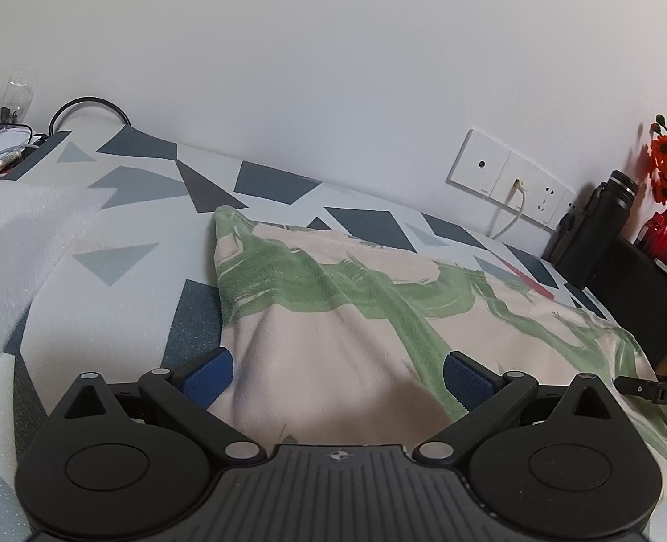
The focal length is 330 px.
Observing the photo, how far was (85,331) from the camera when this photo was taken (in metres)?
0.133

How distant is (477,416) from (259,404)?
0.091m

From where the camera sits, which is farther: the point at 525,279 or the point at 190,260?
the point at 525,279

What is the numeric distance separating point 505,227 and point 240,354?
1.727 ft

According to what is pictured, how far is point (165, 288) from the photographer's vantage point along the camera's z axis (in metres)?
0.181

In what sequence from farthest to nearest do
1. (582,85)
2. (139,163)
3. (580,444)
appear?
(582,85), (139,163), (580,444)

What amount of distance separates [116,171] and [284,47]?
0.255 meters

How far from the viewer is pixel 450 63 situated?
378 millimetres

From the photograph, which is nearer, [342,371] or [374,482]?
[374,482]

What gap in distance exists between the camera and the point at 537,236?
0.550 metres

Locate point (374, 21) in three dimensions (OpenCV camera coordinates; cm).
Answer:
(5.3, -32.6, 34.2)

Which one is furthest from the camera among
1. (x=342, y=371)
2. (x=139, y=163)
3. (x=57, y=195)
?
(x=139, y=163)

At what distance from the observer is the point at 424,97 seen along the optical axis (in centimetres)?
40.5

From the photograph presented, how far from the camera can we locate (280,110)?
40.0 centimetres

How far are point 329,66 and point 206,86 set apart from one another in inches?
6.42

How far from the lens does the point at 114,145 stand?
324mm

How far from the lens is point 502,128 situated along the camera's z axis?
435mm

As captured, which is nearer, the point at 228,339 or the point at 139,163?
the point at 228,339

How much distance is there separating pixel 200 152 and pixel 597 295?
794 mm

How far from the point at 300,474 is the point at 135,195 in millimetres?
281

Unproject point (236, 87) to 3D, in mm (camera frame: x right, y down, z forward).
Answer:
(-127, -240, 375)

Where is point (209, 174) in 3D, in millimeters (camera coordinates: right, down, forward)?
(-137, -107, 338)

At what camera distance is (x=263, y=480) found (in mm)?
51
